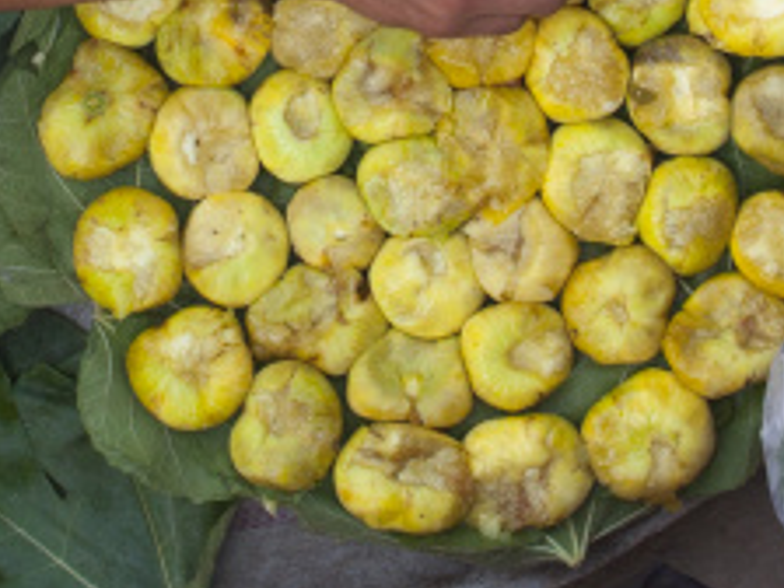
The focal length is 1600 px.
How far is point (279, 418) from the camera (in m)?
2.076
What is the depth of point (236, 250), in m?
2.072
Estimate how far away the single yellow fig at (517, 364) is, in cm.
205.9
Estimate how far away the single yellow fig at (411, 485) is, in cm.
205.1
